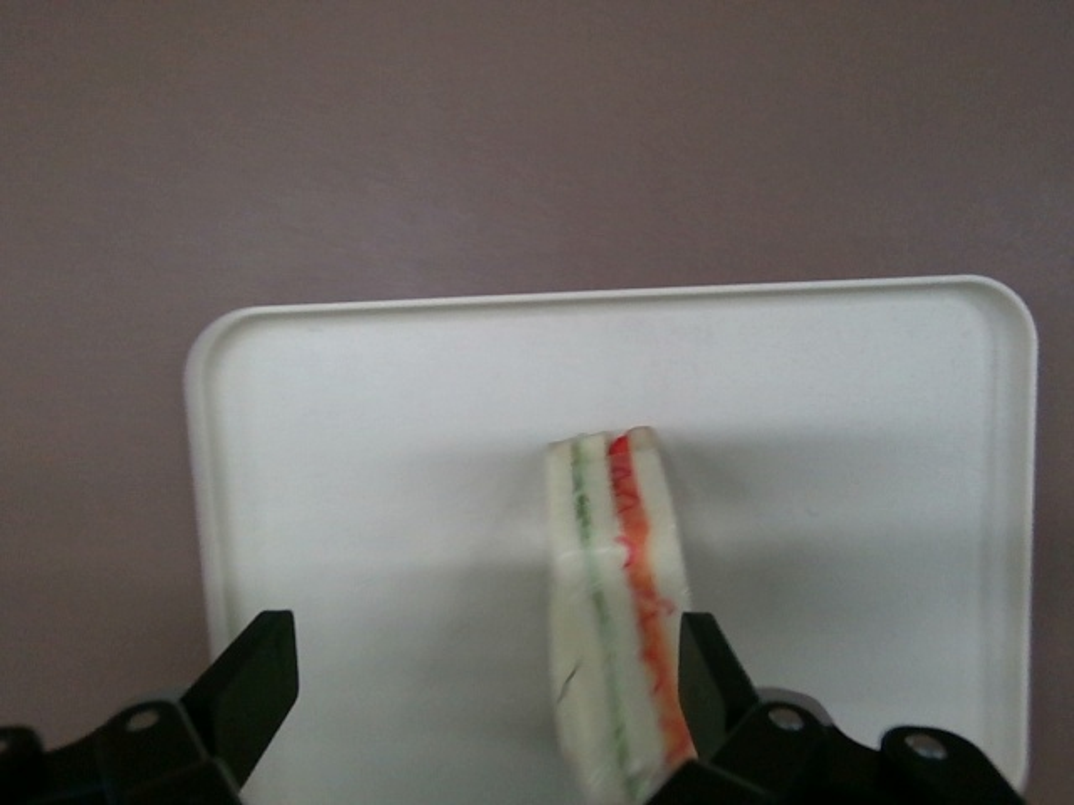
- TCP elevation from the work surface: 13.8 centimetres
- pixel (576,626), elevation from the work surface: 7.0 centimetres
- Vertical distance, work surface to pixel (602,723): 8.6 centimetres
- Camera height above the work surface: 29.7 centimetres
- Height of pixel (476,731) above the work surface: 0.0 centimetres
